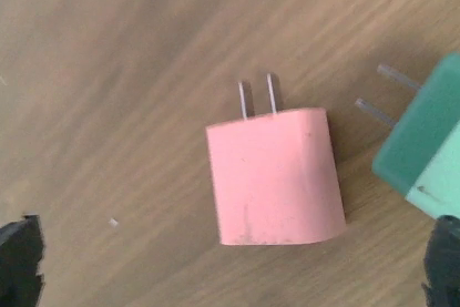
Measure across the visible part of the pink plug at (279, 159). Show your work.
Real size ≈ 4.3 cm
Endpoints: (211, 169), (333, 152)
Size in the image = sqrt((333 - 211)^2 + (169 - 152)^2) = 123 px
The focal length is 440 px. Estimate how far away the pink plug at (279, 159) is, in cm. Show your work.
Depth = focal length * real size / size in the image = 440 * 4.3 / 123 = 15.4 cm
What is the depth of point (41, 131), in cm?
27.0
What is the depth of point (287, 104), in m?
0.17
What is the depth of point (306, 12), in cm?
16.8
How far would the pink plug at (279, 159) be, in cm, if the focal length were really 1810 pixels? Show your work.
Depth = focal length * real size / size in the image = 1810 * 4.3 / 123 = 63.3 cm
